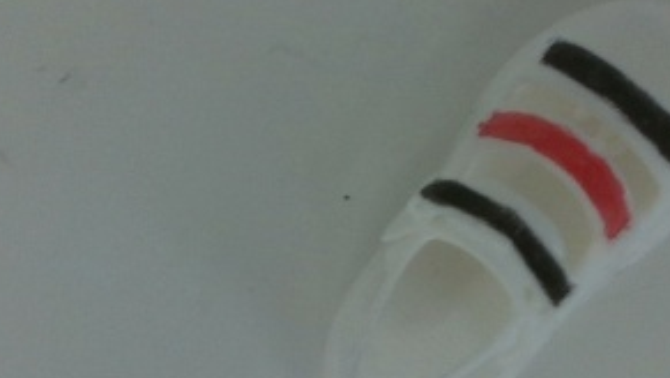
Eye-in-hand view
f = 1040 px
- checking depth order, the spot at (503, 51) or the spot at (595, 263) nearer the camera?
= spot at (595, 263)
- Camera distance of the spot at (576, 266)? (in centimetres) Leave out the unit.
= 23
- Given the spot at (84, 236) and the spot at (530, 342), return the one closer to the camera.
= spot at (530, 342)
